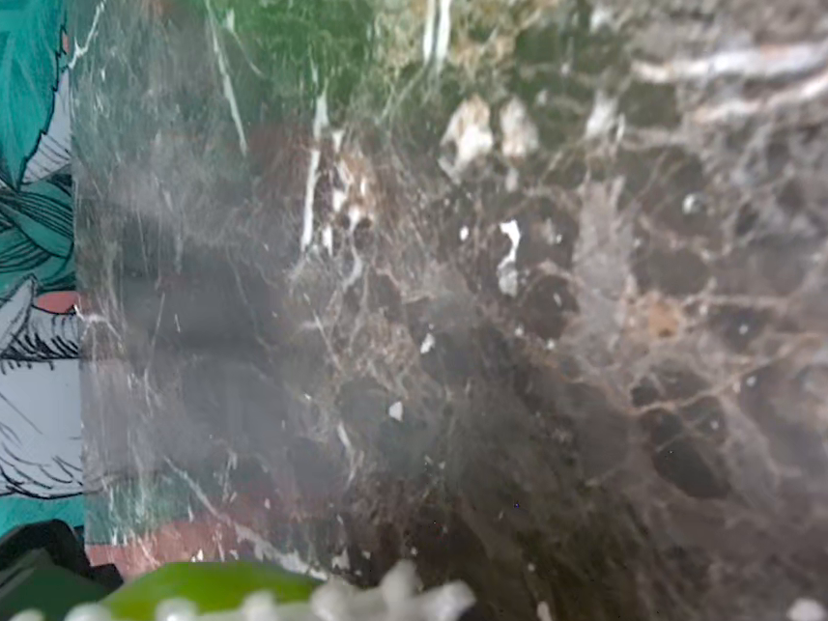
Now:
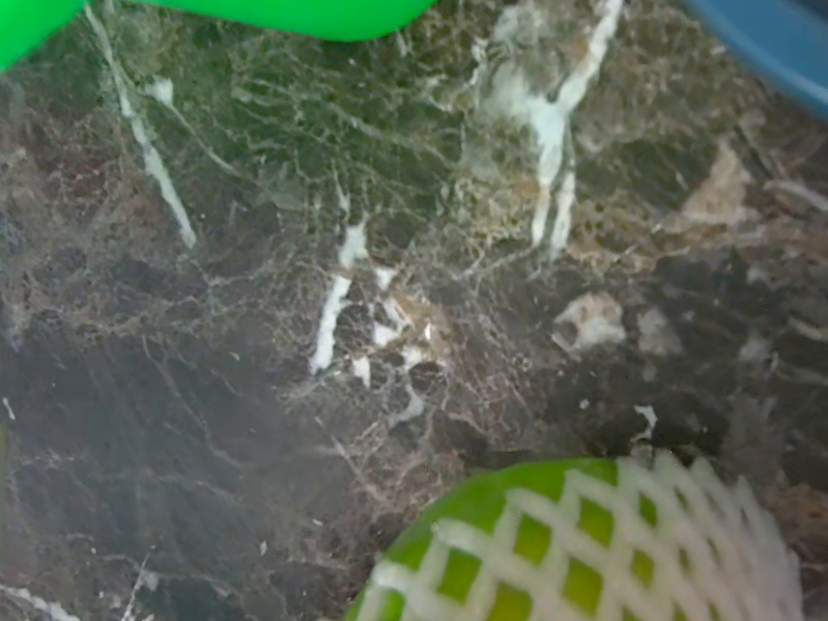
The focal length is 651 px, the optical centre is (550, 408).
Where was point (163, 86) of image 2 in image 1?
[230, 16]
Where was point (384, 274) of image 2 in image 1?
[337, 137]
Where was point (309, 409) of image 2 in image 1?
[301, 286]
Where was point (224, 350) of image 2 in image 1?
[261, 243]
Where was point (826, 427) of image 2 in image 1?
[675, 204]
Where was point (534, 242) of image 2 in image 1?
[425, 60]
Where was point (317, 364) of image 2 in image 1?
[304, 241]
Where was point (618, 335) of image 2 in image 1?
[487, 143]
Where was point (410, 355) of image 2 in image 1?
[353, 215]
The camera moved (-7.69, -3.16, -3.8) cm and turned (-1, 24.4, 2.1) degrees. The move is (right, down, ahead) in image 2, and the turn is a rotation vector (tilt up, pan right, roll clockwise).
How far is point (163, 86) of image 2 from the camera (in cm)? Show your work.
In image 1: (230, 16)
Lens distortion: small, but non-square pixels can throw off triangulation
Estimated depth ≈ 18.6 cm
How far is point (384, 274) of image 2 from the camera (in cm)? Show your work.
In image 1: (337, 137)
Lens distortion: small, but non-square pixels can throw off triangulation
Estimated depth ≈ 16.4 cm
